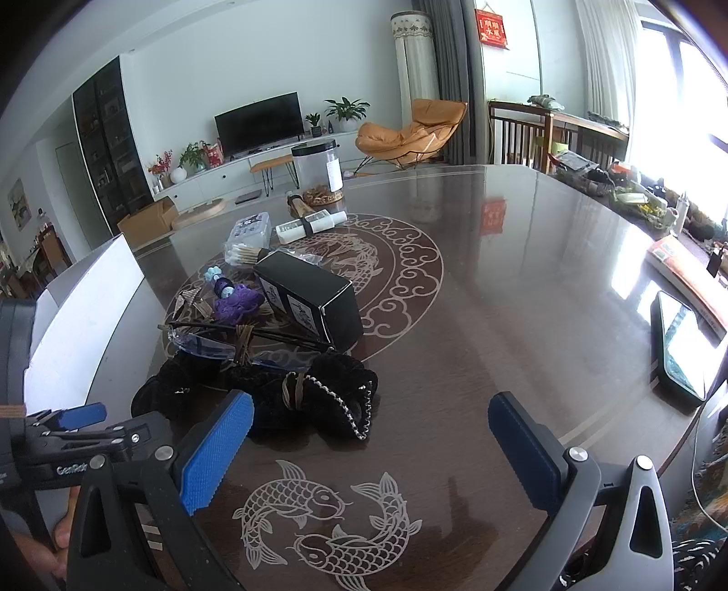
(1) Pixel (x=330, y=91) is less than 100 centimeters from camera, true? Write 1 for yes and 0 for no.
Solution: 0
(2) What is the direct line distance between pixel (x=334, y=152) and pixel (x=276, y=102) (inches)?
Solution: My estimate is 103 inches.
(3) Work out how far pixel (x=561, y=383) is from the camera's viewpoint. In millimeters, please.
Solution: Its depth is about 176 millimeters.
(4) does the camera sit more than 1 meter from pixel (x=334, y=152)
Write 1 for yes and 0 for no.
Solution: 0
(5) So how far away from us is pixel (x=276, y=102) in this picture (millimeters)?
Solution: Depth: 2130 millimeters.
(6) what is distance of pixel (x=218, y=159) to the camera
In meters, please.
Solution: About 2.31 meters from the camera.
